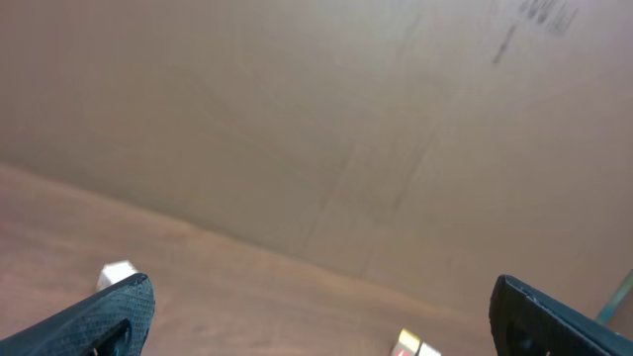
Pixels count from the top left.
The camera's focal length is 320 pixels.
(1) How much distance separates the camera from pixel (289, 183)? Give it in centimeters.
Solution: I'd estimate 63.4 centimeters.
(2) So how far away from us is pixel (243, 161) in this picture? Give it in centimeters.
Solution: Close to 61.3 centimeters.
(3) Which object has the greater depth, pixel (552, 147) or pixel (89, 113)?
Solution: That would be pixel (552, 147).
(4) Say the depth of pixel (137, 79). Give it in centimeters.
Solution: Pixel (137, 79) sits about 55.8 centimeters away.
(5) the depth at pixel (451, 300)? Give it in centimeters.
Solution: I'd estimate 76.1 centimeters.
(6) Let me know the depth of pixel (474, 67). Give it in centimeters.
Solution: 62.0 centimeters, roughly.
